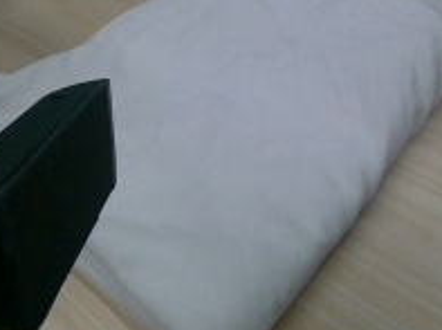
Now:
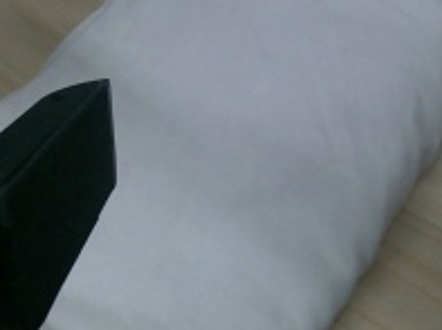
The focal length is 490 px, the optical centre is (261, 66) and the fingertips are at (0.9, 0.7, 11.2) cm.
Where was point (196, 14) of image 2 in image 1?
[229, 10]
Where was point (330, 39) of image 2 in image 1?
[343, 29]
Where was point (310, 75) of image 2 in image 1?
[325, 54]
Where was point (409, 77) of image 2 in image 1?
[407, 54]
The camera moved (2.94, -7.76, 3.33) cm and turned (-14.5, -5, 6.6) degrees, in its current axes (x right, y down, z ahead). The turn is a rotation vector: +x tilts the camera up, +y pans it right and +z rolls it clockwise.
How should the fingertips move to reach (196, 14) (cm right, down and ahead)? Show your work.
In image 1: (229, 10)
Lens distortion: small
With the camera's turn undone = (229, 10) rotated by (14.5, 5, -6.6) degrees = (257, -120)
Disparity in y = -120 - 14 = -134 px
Pixels from centre = -120 - 66 = -186 px
Depth = (focal length * move down - pixels from centre * move ahead) / disparity = (490 * (-7.76) - (-186) * 3.33) / (-134) = (-3802.4 - (-619.38)) / (-134) = -3183.02 / (-134) = 23.8 cm
Right of the camera = (x - centre x) * depth / focal length = (196 - 261) * 23.8 / 490 = -3.2 cm
Down from the camera = (y - centre y) * depth / focal length = (14 - 66) * 23.8 / 490 = -2.5 cm
Offset = (right, down, depth) - fingertips = (-3.2, -2.5, 23.8) - (0.9, 0.7, 11.2) = (-4.1, -3.2, 12.6) cm
Is that point where the fingertips would close? no
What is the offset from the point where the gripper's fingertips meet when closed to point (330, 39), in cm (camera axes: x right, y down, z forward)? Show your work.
In image 1: (343, 29)
Lens distortion: small
With the camera's turn undone = (343, 29) rotated by (14.5, 5, -6.6) degrees = (381, -116)
Disparity in y = -116 - 39 = -155 px
Pixels from centre = -116 - 66 = -182 px
Depth = (focal length * move down - pixels from centre * move ahead) / disparity = (490 * (-7.76) - (-182) * 3.33) / (-155) = (-3802.4 - (-606.06)) / (-155) = -3196.34 / (-155) = 20.6 cm
Right of the camera = (x - centre x) * depth / focal length = (330 - 261) * 20.6 / 490 = 2.9 cm
Down from the camera = (y - centre y) * depth / focal length = (39 - 66) * 20.6 / 490 = -1.1 cm
Offset = (right, down, depth) - fingertips = (2.9, -1.1, 20.6) - (0.9, 0.7, 11.2) = (2.0, -1.8, 9.4) cm
Is that point where the fingertips would close? no
